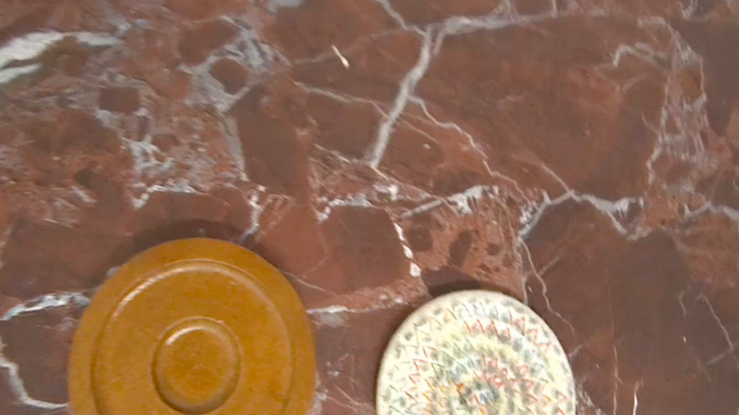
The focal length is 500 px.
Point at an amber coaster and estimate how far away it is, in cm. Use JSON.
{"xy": [191, 368], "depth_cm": 23.1}
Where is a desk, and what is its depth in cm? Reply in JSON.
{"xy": [388, 30], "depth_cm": 27.3}
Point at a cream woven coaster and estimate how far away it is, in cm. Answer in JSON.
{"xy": [474, 405], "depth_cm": 25.3}
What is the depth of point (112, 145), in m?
0.242
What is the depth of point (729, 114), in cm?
30.4
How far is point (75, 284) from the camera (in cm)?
23.3
